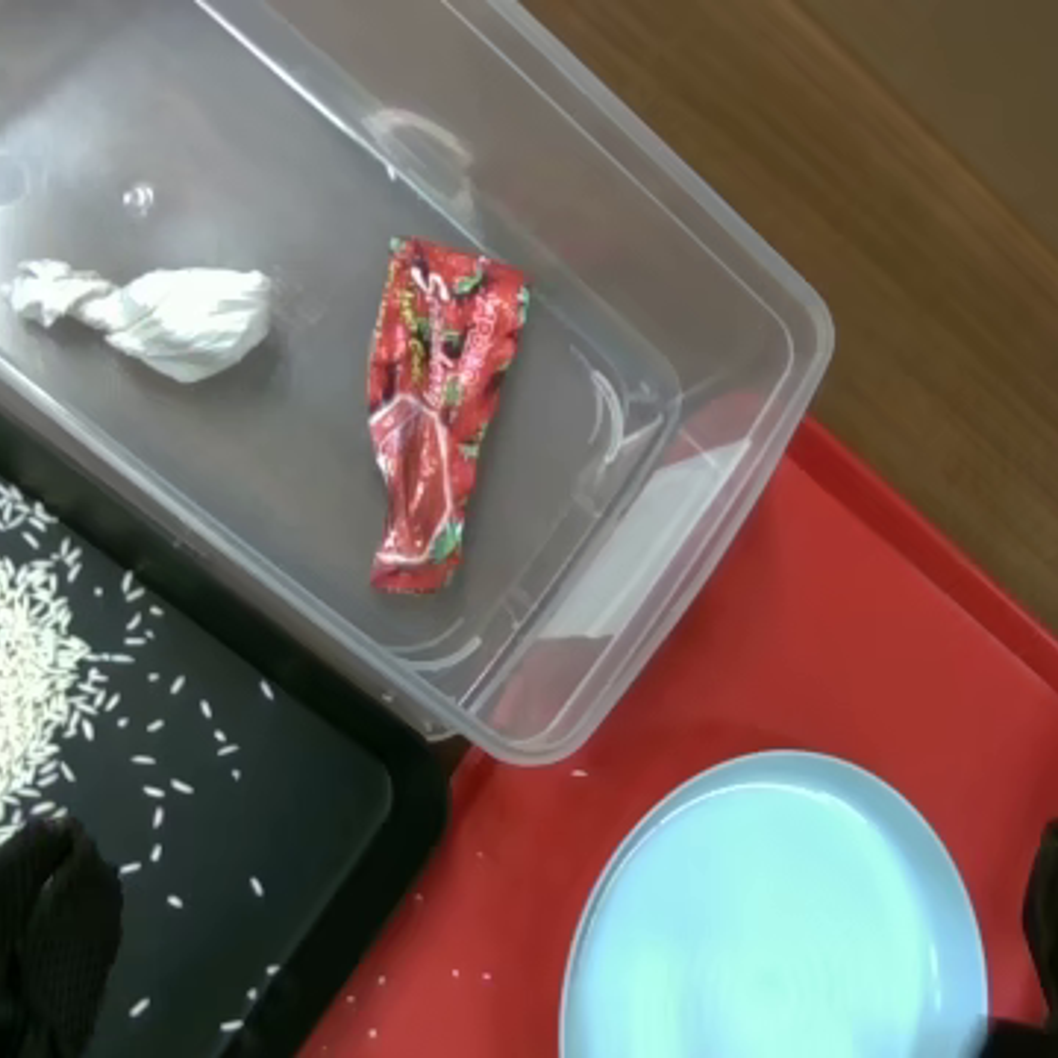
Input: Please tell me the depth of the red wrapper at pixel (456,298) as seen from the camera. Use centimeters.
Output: roughly 36.3 centimeters
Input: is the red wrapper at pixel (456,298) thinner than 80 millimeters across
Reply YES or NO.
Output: YES
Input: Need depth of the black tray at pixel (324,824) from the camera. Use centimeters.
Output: roughly 31.9 centimeters
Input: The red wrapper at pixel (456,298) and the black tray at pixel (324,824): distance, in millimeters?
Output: roughly 196 millimeters
